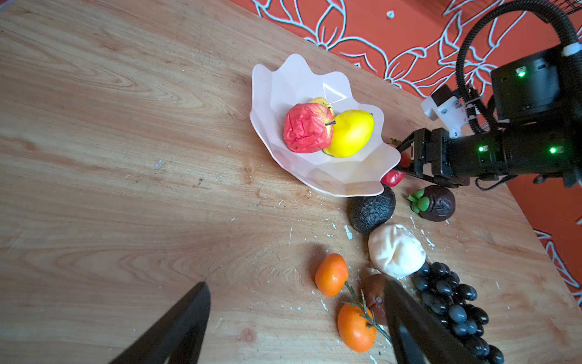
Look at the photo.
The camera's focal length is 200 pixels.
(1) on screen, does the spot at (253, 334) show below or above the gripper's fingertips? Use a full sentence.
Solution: In the shot, the spot at (253, 334) is below the gripper's fingertips.
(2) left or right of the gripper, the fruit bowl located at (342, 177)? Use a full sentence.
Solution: To center on the fruit bowl, the arm must translate right.
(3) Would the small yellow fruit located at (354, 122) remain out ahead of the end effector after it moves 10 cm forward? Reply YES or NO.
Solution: YES
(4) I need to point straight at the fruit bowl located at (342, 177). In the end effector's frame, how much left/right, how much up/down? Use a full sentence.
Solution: To line the gripper up with the fruit bowl located at (342, 177) in its own frame, it should move 7.6 cm right and 5.8 cm down.
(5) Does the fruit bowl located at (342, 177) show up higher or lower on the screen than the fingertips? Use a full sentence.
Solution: The fruit bowl located at (342, 177) is higher in the picture.
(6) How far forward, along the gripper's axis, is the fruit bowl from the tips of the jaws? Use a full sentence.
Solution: The fingertips would come level with the fruit bowl after a forward move of 22.2 cm.
